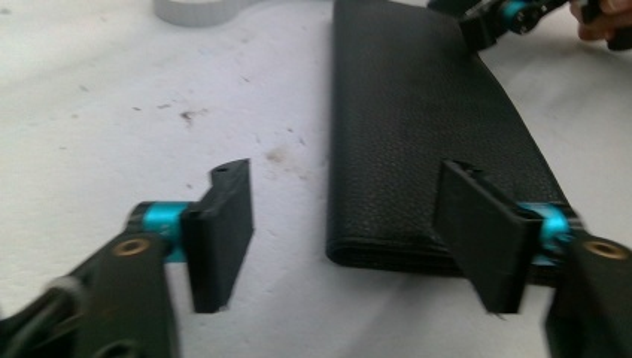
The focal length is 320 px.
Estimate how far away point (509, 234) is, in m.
0.07
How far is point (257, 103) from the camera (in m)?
0.17
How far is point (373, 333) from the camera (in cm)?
10.8
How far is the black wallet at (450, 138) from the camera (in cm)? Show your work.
Physical size ≈ 8.9 cm
Endpoints: (333, 135), (534, 141)
Apparent size = √((534 - 333)² + (141 - 135)²) = 201 px
Distance = focal length × physical size / apparent size = 320 × 8.9 / 201 = 14.2 cm
